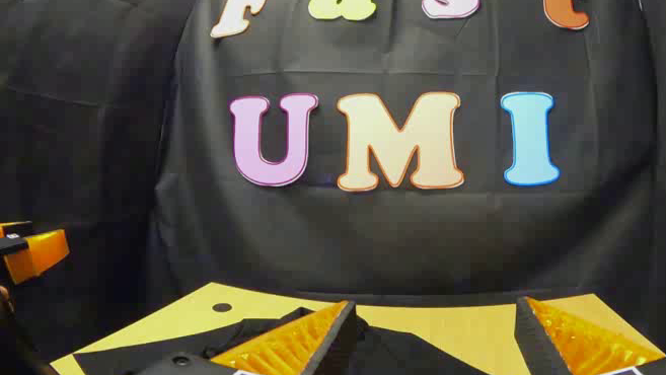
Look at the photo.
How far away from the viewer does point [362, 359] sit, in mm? Approx. 532 millimetres
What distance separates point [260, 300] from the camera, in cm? Approx. 85.7 centimetres
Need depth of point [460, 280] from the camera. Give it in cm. Approx. 88.7 centimetres
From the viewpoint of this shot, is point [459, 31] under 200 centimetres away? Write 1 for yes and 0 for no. 1
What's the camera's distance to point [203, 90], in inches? Approx. 41.7 inches
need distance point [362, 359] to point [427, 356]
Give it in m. Approx. 0.125 metres
